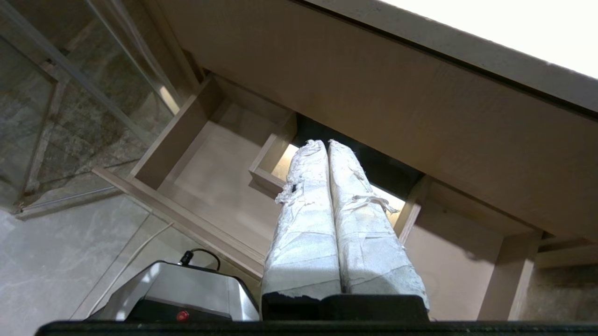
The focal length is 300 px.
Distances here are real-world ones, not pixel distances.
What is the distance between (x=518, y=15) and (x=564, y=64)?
0.08 m

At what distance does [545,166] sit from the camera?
472mm

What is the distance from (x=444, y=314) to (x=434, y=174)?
36.3 cm

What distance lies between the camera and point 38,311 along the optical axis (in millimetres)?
1007

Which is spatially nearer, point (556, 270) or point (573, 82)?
point (573, 82)

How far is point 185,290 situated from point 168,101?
56.6 cm

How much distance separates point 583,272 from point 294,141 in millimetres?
775

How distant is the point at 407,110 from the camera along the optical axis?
0.53 metres

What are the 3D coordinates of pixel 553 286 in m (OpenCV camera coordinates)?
(0.619, 0.284, 0.729)

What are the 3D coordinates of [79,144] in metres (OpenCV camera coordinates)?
(-0.887, -0.102, 1.209)

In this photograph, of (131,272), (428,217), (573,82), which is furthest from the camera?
(131,272)

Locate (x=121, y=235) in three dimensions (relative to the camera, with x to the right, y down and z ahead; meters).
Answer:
(-0.648, 0.239, 1.092)

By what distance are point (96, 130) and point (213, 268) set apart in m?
0.76

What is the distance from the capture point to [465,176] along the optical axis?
61.8 centimetres

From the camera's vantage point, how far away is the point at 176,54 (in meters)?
0.81

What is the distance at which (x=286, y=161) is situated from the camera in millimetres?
884

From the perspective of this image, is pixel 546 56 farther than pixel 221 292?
No

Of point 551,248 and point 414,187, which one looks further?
point 414,187

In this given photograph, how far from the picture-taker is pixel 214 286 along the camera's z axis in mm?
800

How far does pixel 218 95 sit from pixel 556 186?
850mm

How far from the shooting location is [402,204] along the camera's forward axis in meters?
0.89

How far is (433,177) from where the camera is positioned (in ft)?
2.26

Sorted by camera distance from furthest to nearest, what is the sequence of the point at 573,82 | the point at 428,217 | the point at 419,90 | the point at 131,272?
the point at 131,272, the point at 428,217, the point at 419,90, the point at 573,82
